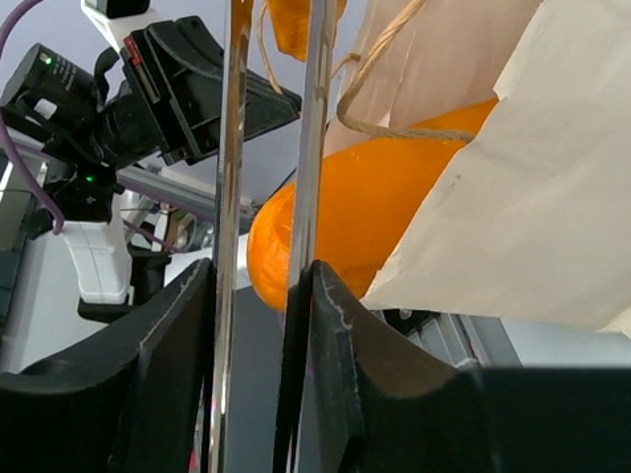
* **viewer distance to point x=0, y=9:** 63.4 centimeters
* **point x=41, y=33 depth estimate:** 67.0 centimeters
* **camera-nearest of point x=382, y=317 and point x=621, y=379:** Point x=621, y=379
* **line length point x=41, y=33 to point x=0, y=9:** 5.5 centimeters
* **point x=151, y=365 distance from point x=378, y=273:** 19.0 centimeters
